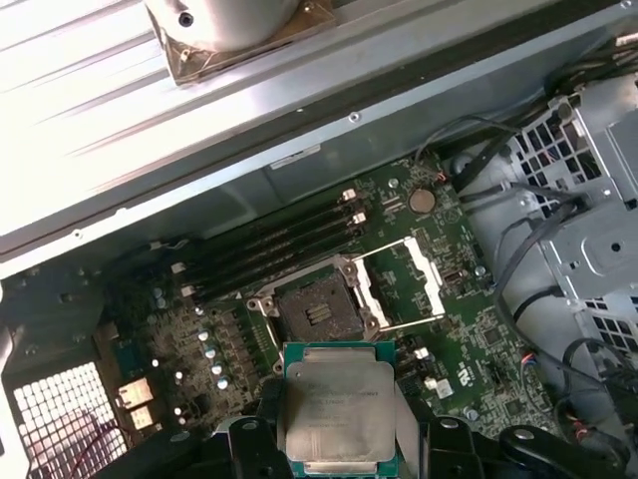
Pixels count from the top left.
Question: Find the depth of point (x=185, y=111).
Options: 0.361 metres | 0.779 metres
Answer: 0.361 metres

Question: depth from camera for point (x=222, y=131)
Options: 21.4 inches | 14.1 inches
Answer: 14.1 inches

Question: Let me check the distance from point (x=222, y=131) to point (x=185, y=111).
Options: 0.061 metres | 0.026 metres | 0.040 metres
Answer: 0.040 metres

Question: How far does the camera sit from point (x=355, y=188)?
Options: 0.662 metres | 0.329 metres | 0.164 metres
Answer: 0.329 metres

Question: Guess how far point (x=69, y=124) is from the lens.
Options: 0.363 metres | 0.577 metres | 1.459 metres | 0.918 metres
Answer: 0.363 metres

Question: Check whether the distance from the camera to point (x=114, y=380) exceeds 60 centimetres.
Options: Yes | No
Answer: No

